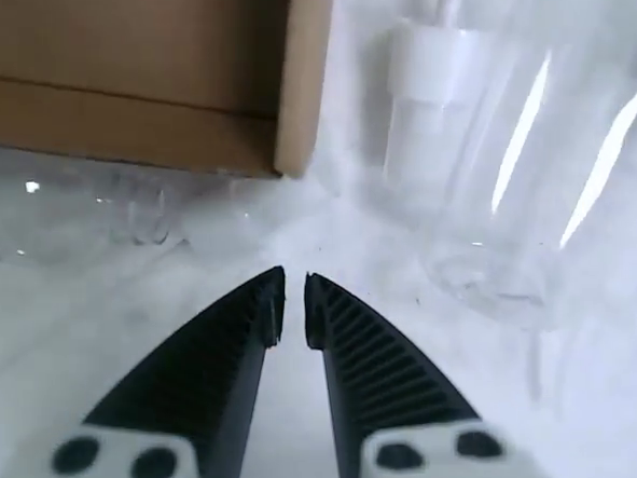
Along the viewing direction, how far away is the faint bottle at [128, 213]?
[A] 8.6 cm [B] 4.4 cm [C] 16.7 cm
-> C
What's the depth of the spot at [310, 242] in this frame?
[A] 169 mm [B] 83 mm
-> A
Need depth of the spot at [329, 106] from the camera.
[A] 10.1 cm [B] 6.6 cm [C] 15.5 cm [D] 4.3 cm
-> C
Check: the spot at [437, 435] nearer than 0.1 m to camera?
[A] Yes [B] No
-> A
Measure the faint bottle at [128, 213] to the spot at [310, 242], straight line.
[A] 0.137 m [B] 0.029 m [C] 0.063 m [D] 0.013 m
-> C
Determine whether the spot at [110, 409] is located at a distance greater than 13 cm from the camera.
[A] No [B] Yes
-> A
